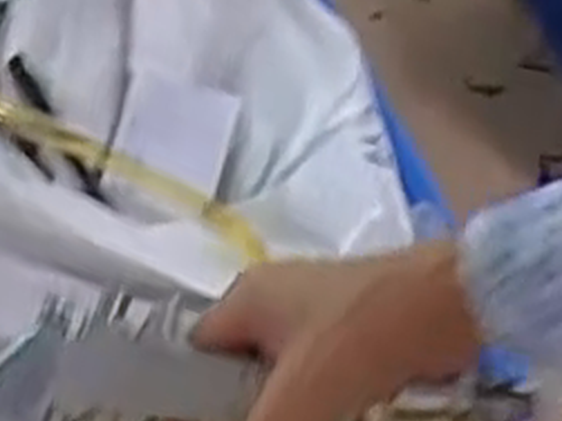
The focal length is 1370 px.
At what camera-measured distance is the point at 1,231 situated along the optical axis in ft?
2.24

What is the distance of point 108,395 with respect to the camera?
19.82 inches

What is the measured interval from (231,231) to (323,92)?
115mm

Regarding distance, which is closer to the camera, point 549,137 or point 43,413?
point 43,413

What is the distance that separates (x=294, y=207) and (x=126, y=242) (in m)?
0.09

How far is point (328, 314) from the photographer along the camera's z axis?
0.48 meters

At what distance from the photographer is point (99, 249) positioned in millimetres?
684

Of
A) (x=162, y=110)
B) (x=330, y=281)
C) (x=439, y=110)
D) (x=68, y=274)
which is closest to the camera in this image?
(x=330, y=281)

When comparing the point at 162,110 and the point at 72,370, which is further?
the point at 162,110

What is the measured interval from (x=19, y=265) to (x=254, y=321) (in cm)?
23.2

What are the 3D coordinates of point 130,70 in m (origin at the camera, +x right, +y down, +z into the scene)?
(-0.086, -0.080, 0.800)

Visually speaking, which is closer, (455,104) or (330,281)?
(330,281)

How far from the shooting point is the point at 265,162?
31.36 inches

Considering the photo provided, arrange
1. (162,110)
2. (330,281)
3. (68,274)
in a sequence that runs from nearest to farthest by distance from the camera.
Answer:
(330,281) → (68,274) → (162,110)

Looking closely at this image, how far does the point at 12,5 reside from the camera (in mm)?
784

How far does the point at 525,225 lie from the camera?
44.3 centimetres

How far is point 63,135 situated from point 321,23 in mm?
172

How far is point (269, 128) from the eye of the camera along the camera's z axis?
79.3cm

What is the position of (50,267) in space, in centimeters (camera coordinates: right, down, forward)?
(-11.5, 2.9, 69.1)

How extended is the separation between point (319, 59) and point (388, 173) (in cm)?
7.9

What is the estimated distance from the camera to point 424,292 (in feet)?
1.52

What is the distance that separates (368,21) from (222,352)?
152.2cm

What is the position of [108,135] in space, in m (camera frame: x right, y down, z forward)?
(-0.098, -0.043, 0.793)
